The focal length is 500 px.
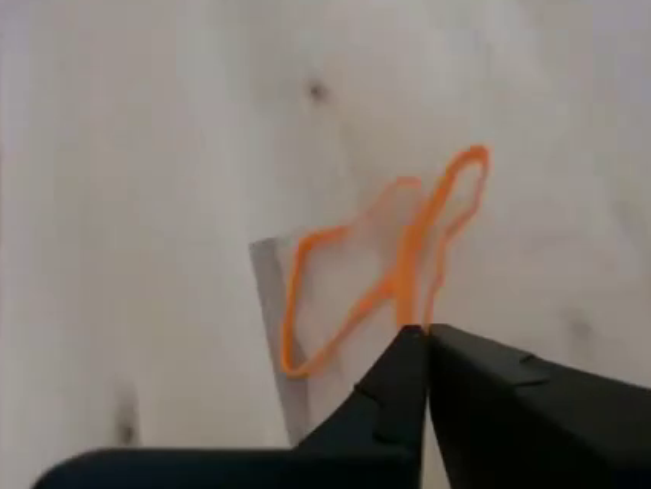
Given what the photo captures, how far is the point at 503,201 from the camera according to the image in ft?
0.574

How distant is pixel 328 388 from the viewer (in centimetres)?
15.9

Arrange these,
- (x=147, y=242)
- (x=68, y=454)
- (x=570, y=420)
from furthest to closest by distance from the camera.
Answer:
(x=147, y=242)
(x=68, y=454)
(x=570, y=420)

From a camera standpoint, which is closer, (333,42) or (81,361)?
(81,361)

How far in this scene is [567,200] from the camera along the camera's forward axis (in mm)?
172

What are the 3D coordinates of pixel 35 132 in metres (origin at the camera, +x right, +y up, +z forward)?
(-0.116, 0.045, 0.213)

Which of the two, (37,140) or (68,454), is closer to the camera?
(68,454)

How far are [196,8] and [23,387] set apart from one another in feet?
0.547

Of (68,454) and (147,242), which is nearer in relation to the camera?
(68,454)

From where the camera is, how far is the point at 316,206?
0.184m

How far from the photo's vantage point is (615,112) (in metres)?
0.182

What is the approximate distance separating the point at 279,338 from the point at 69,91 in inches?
5.54

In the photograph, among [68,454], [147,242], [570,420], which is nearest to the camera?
[570,420]

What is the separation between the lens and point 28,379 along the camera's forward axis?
17.5 centimetres

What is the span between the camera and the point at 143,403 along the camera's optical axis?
166 mm

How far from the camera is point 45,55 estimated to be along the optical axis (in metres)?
0.228

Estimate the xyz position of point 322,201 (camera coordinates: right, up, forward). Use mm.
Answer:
(-1, 16, 185)

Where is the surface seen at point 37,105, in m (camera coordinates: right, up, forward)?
(-0.118, 0.057, 0.218)

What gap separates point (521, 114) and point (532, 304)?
0.249 ft

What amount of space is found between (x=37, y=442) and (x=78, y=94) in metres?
0.136

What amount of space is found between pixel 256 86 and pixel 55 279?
105 mm

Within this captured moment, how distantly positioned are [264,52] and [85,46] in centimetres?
7.9

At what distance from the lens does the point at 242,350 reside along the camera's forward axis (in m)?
0.168
